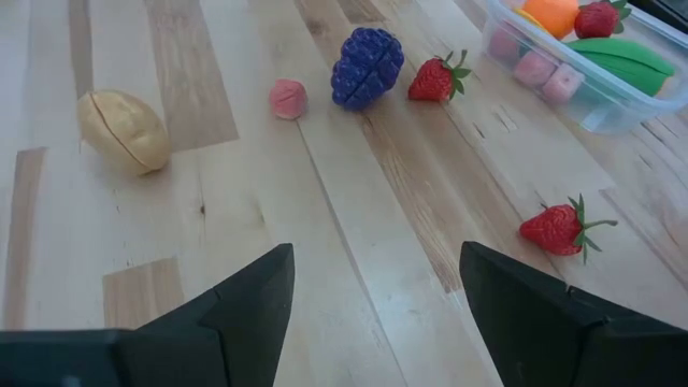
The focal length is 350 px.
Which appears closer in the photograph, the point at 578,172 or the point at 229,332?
the point at 229,332

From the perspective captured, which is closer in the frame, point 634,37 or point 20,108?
point 20,108

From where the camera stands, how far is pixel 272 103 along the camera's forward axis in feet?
0.832

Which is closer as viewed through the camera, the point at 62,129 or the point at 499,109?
the point at 62,129

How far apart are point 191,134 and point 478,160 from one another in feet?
0.692

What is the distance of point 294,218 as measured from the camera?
8.63 inches

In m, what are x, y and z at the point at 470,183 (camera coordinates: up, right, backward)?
(0.009, 0.091, -0.252)

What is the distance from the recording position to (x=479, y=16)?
0.375 metres

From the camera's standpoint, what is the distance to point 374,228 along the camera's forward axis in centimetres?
22.3

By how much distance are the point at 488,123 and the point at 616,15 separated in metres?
0.144

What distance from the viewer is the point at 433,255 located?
0.218 m

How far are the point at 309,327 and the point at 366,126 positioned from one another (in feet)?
0.502

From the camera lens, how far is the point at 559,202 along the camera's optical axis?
253 millimetres

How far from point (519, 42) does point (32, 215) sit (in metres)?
0.371

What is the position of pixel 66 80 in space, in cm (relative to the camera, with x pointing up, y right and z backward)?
(8.6, -20.6, -25.6)

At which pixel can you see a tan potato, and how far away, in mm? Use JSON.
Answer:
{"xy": [123, 130], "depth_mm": 196}

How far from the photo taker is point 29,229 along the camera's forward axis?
194mm

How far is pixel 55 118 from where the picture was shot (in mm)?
236
